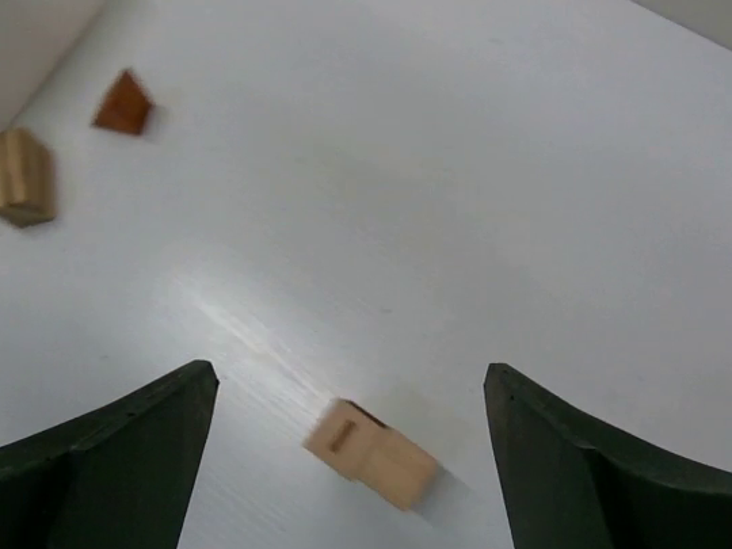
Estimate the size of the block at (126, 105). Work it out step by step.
True size ≈ 4.0 cm
Edge pixels: (116, 130), (138, 80)
Apparent size = √((138 - 116)² + (130 - 80)²) = 55 px
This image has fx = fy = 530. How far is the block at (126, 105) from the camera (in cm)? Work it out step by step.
Depth = focal length × true size / apparent size = 530 × 4.0 / 55 = 38.5 cm
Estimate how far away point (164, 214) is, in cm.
37.1
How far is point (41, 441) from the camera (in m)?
0.089
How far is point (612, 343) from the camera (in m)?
0.328
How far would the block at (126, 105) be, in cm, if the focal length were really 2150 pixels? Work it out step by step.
Depth = focal length × true size / apparent size = 2150 × 4.0 / 55 = 156.4 cm
